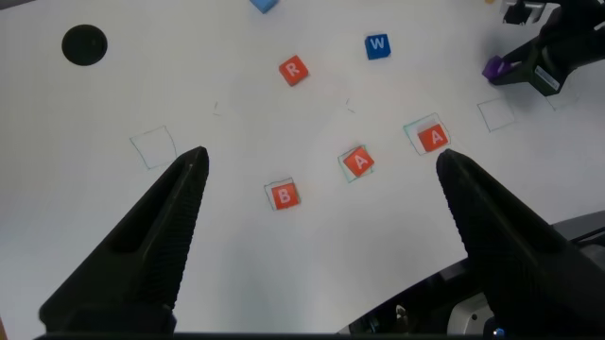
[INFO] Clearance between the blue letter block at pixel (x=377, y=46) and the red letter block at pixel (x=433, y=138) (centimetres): 12
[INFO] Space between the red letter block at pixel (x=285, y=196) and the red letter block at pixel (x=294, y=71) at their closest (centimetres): 14
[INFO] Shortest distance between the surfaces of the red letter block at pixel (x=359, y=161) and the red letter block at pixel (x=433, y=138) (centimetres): 8
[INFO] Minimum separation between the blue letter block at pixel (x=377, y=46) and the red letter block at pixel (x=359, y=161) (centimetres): 13
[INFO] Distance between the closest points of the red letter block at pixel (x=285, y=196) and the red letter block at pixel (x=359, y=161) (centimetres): 8
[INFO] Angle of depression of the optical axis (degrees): 82
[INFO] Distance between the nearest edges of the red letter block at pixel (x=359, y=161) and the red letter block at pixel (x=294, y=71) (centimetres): 12
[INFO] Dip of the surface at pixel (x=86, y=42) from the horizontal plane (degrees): 1
